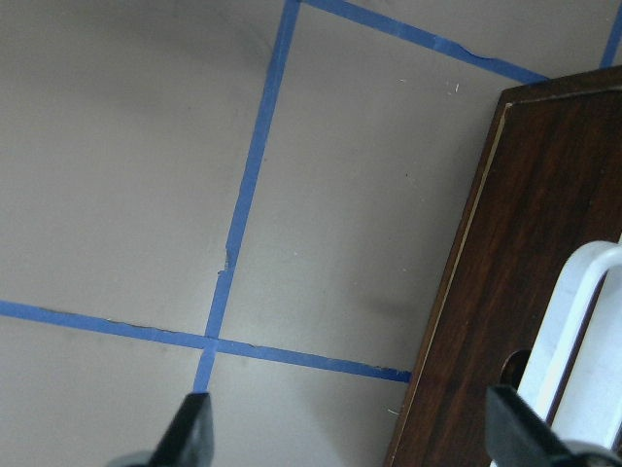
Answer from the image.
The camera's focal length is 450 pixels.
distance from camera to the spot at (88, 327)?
About 306mm.
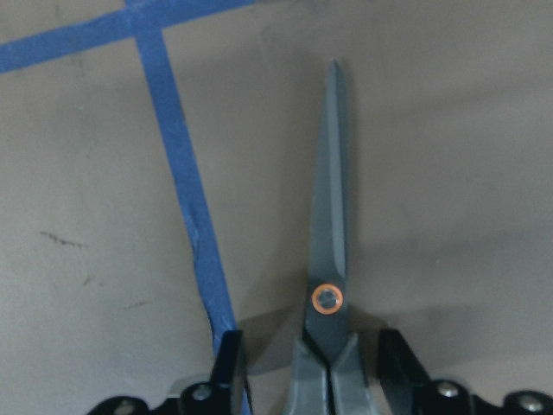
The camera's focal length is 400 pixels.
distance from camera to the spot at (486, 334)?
About 149mm.
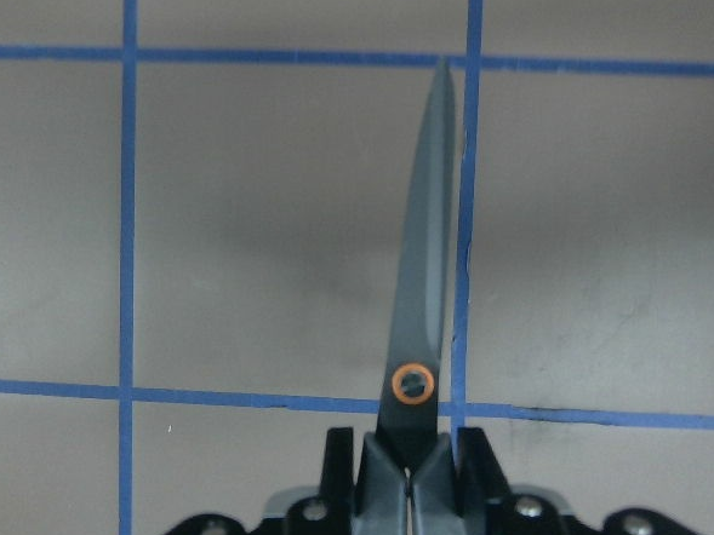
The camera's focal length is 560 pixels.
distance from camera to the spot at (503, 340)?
About 397mm.
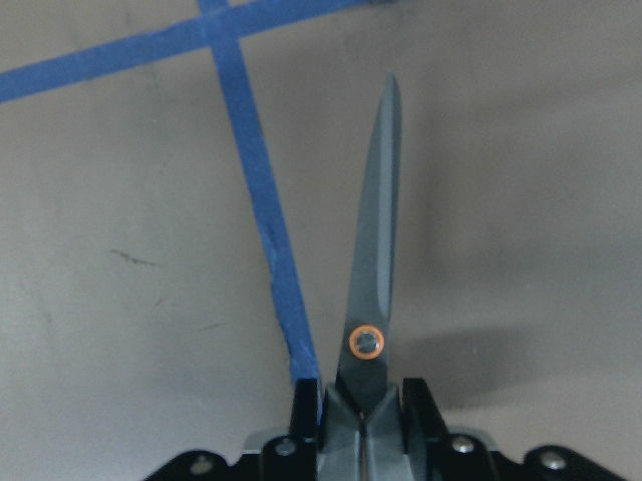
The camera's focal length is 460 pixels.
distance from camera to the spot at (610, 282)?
About 159mm.
